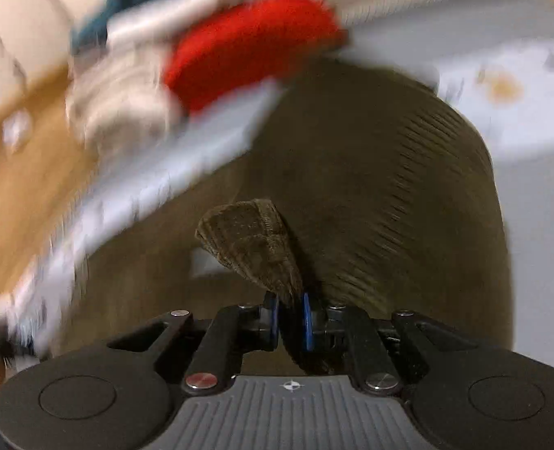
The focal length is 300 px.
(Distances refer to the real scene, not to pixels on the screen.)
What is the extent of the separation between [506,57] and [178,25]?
0.987m

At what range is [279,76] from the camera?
862 mm

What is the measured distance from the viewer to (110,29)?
36.64 inches

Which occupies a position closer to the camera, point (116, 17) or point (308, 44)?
point (308, 44)

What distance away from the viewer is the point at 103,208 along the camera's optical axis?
0.886m

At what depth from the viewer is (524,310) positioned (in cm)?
17.0

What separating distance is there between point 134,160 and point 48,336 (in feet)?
2.451

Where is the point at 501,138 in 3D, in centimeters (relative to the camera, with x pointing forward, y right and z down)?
(28.9, 27.2, -10.5)

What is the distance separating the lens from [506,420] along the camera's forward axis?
36 mm

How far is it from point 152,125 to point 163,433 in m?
1.152

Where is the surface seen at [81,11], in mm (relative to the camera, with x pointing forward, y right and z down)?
(1160, -1147, -1212)

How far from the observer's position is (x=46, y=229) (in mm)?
1013

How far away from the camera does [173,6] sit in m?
0.821

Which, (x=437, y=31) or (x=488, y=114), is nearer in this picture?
(x=488, y=114)

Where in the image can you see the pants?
(254, 244)

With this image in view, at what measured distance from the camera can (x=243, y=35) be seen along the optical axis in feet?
2.455

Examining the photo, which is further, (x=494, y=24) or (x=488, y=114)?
(x=494, y=24)

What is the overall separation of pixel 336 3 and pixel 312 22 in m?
0.566
